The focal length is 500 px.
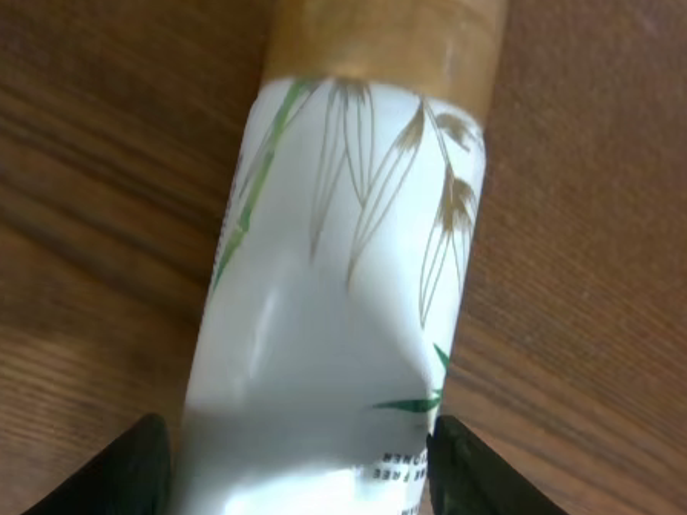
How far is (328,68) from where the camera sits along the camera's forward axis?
8.6 centimetres

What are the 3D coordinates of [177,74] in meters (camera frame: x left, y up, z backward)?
(0.040, 0.043, -0.115)

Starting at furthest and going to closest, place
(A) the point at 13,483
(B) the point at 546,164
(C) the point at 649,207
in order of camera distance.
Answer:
(C) the point at 649,207, (B) the point at 546,164, (A) the point at 13,483

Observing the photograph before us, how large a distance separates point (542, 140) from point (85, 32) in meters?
0.135

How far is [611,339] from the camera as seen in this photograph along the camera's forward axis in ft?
0.615

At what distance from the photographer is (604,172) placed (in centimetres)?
17.9

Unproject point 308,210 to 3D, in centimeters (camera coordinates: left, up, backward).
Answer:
(0.6, 0.8, -8.3)

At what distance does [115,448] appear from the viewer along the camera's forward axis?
0.075 metres

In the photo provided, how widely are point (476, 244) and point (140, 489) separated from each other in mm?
117

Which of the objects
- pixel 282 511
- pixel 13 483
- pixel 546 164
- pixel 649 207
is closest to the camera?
pixel 282 511

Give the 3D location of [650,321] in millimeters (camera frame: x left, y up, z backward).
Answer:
(-114, -24, -196)

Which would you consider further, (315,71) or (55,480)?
(55,480)

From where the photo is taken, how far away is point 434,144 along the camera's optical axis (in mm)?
89

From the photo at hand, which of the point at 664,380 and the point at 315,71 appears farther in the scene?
the point at 664,380

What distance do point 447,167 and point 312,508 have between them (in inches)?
2.45

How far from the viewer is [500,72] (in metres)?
0.156

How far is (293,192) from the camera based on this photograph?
0.274ft

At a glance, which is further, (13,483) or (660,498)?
(660,498)

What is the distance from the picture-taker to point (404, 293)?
0.085 metres

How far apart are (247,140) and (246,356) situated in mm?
40

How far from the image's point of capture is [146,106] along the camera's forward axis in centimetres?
11.2

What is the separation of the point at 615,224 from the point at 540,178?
3.9cm

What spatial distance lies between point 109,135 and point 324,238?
6.2 centimetres
